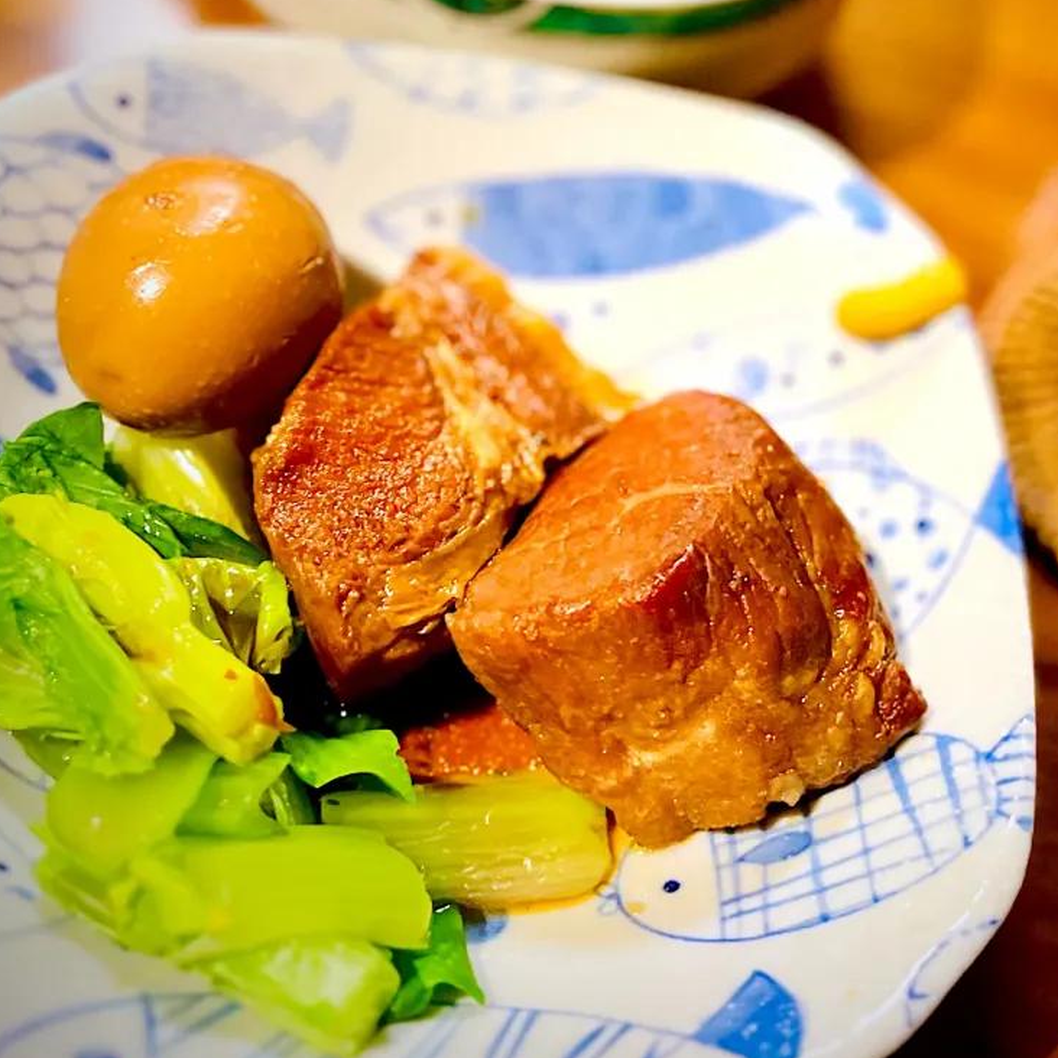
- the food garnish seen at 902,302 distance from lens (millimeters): 347
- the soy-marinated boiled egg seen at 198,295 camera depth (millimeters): 295
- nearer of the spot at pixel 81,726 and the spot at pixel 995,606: spot at pixel 81,726
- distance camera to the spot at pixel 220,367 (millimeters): 298
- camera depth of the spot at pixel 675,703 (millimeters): 289
